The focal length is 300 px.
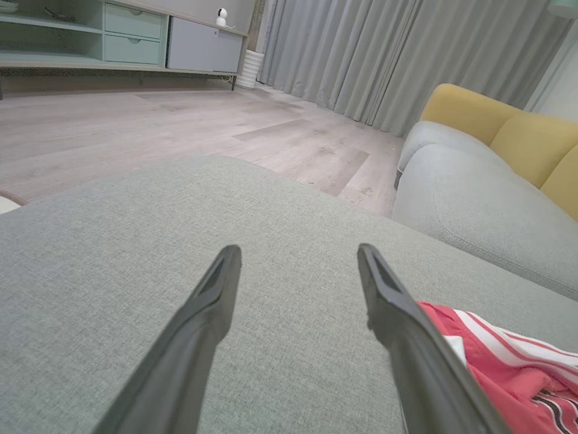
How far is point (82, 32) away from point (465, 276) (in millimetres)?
2119

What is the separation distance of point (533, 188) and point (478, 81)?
252.6cm

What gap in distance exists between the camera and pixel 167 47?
1981mm

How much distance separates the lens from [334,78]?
3.521 metres

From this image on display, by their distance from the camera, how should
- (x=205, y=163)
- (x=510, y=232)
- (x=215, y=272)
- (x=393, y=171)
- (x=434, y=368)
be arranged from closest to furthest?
(x=434, y=368) < (x=215, y=272) < (x=205, y=163) < (x=510, y=232) < (x=393, y=171)

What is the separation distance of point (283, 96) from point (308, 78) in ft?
1.550

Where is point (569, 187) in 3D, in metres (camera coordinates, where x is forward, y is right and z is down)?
(1.155, 1.169, -0.126)

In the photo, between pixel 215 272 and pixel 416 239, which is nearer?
pixel 215 272

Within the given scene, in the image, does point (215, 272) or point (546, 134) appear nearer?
point (215, 272)

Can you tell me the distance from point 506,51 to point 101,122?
11.819 feet

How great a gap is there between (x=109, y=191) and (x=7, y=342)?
195 millimetres

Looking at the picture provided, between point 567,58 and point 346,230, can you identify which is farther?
point 567,58

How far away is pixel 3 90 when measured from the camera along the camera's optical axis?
1398 mm

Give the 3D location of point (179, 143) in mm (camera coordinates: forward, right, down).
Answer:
(1440, -526, -350)

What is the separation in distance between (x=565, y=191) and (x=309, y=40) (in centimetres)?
314.7

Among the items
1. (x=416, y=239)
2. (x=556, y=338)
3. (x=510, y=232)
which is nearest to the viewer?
(x=556, y=338)

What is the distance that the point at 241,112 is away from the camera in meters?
2.279

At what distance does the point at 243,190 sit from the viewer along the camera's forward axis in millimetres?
394

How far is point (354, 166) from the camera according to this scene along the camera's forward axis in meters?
1.935

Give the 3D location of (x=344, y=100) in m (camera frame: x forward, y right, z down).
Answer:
(3.565, 0.672, -1.397)

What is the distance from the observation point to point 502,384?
0.200 m

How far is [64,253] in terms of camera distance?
0.758 feet

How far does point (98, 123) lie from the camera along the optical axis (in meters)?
1.383
